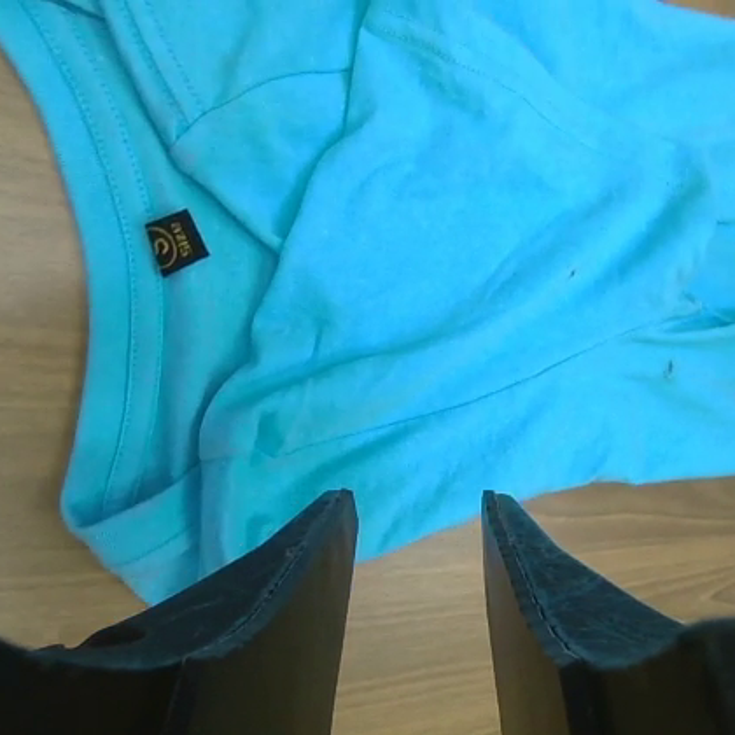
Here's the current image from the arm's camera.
What's nearer the camera in this picture, the t-shirt or the small dark label?
the small dark label
